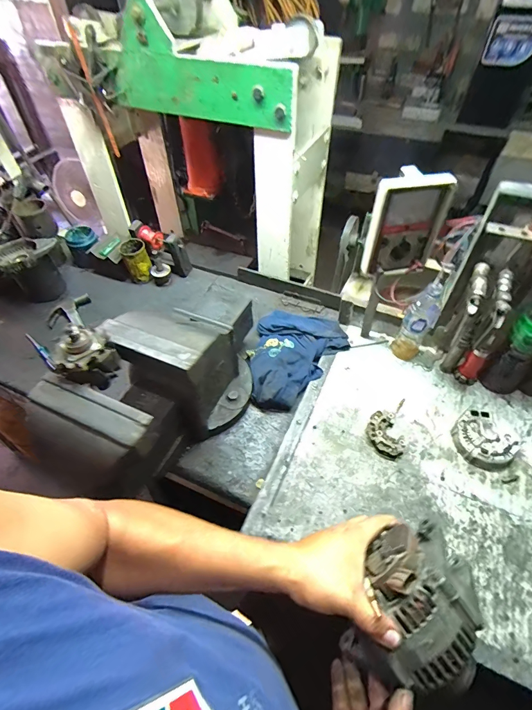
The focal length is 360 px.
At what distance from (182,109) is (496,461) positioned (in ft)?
3.46

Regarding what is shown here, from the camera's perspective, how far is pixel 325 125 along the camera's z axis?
41.60 inches

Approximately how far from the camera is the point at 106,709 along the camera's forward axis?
20.3cm

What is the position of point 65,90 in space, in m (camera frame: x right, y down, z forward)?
(-0.574, -0.758, 1.032)

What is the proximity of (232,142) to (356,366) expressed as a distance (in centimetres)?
88.3

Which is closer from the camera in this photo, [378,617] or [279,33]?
[378,617]

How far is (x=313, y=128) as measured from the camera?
1.04 metres

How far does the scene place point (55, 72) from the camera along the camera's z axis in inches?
37.14

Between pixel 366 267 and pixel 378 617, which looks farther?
pixel 366 267

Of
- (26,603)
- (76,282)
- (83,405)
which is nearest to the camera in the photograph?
(26,603)

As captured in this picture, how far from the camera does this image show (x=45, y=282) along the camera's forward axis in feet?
3.30

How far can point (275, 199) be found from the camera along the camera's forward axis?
3.326 feet

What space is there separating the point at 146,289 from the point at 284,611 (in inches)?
42.15

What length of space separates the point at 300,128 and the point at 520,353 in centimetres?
83.6

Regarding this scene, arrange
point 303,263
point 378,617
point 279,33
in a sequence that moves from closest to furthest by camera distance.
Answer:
1. point 378,617
2. point 279,33
3. point 303,263

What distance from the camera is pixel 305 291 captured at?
105.1 centimetres

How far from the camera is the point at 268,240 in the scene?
1.12 meters

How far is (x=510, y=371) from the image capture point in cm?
75.5

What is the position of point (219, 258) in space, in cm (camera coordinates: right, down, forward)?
(-19.0, -39.5, 147.2)

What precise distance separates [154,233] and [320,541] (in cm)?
95.8

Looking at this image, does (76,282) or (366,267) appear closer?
(366,267)

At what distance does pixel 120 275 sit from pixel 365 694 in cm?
110.5

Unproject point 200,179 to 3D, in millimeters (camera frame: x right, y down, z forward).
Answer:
(-213, -565, 1163)
